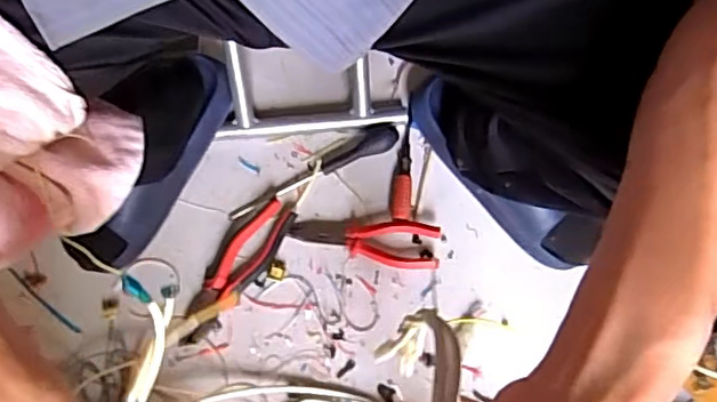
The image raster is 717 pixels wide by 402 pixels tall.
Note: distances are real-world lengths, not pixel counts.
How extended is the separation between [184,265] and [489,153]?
0.370 metres

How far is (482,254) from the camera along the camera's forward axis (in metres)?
0.772

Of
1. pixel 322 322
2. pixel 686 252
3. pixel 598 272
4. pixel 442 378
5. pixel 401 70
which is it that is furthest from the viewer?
pixel 401 70

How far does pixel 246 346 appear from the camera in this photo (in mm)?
741

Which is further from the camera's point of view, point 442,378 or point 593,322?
point 442,378

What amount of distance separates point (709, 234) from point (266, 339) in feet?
1.769

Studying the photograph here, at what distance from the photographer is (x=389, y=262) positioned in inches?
29.35

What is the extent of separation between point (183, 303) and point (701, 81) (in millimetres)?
598

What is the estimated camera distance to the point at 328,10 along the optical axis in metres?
0.445

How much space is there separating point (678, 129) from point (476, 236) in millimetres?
473

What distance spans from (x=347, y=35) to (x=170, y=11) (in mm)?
129

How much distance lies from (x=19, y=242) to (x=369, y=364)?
1.292 feet

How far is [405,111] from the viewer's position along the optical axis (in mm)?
813

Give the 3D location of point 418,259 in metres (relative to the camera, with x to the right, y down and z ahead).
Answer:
(0.068, 0.066, 0.745)

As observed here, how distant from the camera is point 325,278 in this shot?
0.762 meters

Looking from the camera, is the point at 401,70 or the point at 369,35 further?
the point at 401,70

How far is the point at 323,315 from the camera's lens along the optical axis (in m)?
0.750

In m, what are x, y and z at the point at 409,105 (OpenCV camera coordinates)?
(0.063, -0.117, 0.811)

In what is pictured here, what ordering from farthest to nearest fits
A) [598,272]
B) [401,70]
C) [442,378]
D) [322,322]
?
1. [401,70]
2. [322,322]
3. [442,378]
4. [598,272]

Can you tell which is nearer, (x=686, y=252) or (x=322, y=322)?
(x=686, y=252)

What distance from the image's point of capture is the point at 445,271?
2.524 feet

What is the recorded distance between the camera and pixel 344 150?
0.805 meters

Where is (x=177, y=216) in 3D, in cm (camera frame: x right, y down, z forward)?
(-21.3, 1.8, 77.4)
